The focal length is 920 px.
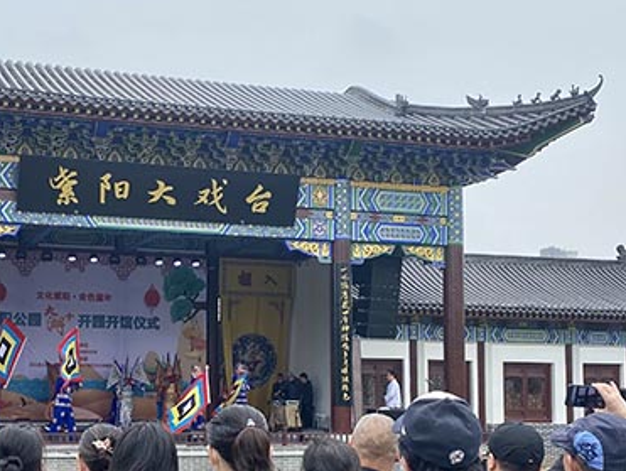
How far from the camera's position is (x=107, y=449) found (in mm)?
2890

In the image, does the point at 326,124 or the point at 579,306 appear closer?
the point at 326,124

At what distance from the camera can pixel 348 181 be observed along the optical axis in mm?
14404

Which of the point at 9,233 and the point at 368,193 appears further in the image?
the point at 368,193

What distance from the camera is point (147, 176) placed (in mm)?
13045

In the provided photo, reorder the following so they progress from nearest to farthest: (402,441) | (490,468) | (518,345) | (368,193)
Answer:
1. (402,441)
2. (490,468)
3. (368,193)
4. (518,345)

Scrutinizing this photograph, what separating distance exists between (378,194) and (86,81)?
495 cm

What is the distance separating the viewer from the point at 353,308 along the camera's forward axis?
47.2 feet

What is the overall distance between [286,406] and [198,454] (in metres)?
3.27

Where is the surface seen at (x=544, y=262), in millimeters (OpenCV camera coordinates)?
(5176, 662, 22114)

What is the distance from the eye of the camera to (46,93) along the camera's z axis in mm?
11578

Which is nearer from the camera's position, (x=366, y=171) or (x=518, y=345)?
(x=366, y=171)

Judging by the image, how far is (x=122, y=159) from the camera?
13.1 m

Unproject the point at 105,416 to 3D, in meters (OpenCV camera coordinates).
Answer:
(-3.52, 3.07, 15.29)

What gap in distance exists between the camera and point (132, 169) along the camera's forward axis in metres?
13.0

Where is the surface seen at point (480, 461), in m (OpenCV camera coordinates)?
(0.40, 0.54, 2.26)

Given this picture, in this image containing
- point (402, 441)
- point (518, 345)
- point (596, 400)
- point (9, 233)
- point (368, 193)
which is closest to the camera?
point (402, 441)

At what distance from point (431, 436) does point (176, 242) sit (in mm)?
14373

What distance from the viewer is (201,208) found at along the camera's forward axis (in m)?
13.4

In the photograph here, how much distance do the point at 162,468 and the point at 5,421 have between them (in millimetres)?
13013

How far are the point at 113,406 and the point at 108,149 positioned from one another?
4783mm

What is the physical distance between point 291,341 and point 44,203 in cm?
603

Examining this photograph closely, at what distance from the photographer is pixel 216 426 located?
250 cm
